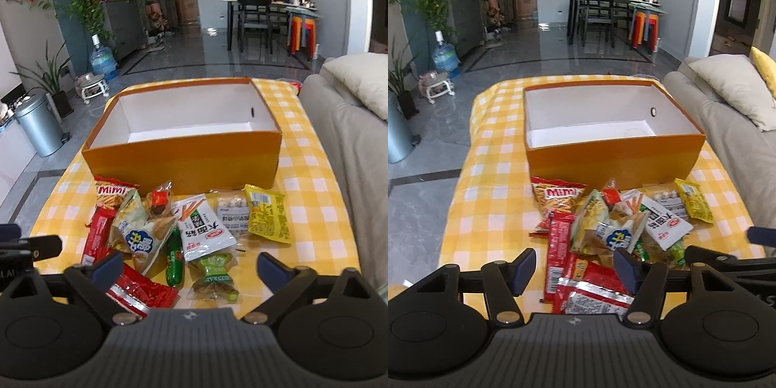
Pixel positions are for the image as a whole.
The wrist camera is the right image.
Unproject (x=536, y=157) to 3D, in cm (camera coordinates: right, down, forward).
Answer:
(-6.0, -5.0, 29.1)

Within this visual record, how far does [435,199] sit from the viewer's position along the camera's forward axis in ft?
2.813

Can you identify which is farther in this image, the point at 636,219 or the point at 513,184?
the point at 513,184

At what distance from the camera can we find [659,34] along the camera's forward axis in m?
2.301

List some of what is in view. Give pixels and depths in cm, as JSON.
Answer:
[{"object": "metal bin", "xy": [389, 131], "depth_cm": 87.9}, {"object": "Mimi bag", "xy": [558, 194], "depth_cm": 30.9}, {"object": "red packets", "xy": [592, 289], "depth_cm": 25.0}, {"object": "red bar", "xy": [558, 254], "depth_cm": 27.5}, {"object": "empty orange box", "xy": [612, 161], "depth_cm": 32.7}]

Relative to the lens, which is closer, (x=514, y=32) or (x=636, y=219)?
(x=636, y=219)

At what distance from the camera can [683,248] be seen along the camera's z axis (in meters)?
0.281

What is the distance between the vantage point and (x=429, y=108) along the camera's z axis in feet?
4.670

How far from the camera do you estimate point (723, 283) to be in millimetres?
72

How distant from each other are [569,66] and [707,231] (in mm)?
2052

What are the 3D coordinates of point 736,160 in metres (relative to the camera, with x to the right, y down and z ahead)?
(0.479, -0.106, 0.567)

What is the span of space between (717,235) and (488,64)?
2611mm

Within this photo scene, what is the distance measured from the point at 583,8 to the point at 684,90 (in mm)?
2459

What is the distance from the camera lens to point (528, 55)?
2167 millimetres

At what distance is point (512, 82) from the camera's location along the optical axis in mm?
689

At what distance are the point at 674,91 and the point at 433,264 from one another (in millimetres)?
1230

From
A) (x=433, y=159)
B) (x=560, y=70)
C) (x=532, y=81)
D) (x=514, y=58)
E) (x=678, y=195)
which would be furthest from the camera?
(x=514, y=58)

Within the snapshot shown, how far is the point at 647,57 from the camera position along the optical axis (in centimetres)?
226.4
